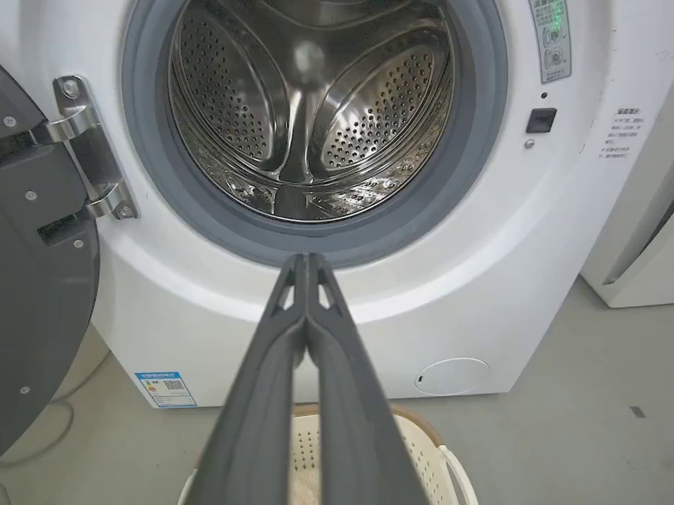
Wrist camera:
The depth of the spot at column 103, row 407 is 0.599 m.
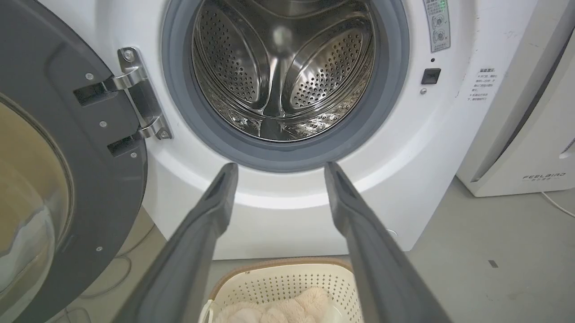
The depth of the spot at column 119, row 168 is 0.297 m.
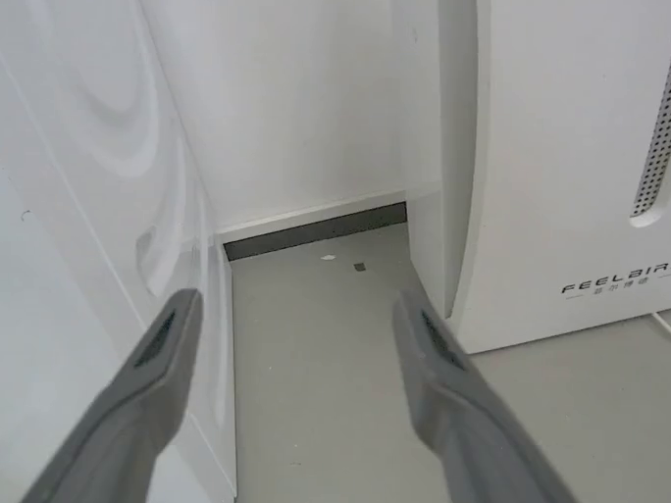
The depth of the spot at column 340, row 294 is 0.775 m.
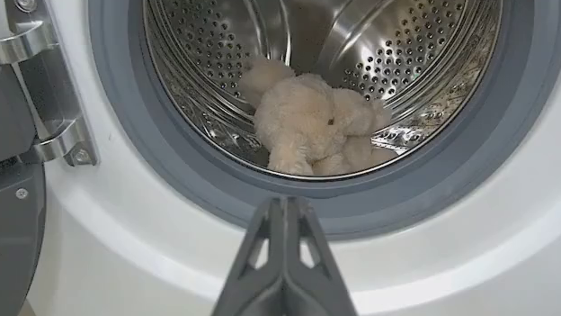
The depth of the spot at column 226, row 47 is 0.558 m.
